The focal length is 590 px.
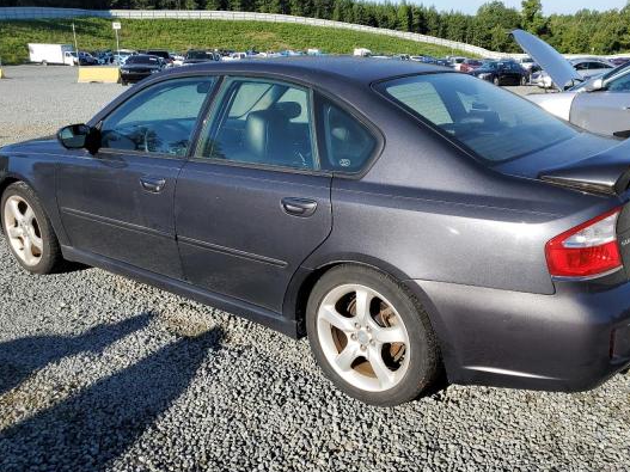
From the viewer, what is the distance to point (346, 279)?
2612 millimetres

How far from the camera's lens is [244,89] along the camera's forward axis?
3.17 m

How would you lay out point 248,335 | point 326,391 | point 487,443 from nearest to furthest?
point 487,443
point 326,391
point 248,335

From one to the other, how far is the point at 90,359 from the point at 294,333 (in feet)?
3.72

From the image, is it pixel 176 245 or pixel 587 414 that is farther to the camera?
pixel 176 245

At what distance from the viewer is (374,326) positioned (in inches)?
103

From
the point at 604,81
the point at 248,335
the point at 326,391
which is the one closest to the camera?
the point at 326,391

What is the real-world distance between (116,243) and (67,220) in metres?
0.54

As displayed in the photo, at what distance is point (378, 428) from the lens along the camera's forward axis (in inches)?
101

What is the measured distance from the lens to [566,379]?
2.22 meters

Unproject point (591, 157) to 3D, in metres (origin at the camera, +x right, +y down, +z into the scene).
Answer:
(1.19, -0.34, 2.51)

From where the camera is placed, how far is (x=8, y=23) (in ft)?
259

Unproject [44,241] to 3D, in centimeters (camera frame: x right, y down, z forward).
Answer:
(-188, 4, 422)

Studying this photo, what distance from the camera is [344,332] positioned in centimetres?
274

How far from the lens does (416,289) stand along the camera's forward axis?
7.82 feet

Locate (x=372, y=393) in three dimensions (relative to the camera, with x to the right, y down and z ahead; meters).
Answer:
(0.26, 0.71, 2.67)

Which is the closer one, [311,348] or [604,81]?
[311,348]

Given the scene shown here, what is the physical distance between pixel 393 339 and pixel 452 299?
374 mm

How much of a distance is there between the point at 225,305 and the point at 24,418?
104 centimetres

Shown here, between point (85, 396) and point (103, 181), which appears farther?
point (103, 181)

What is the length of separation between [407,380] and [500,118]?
140 centimetres

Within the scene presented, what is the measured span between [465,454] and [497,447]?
5.7 inches

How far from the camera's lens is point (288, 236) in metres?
2.75
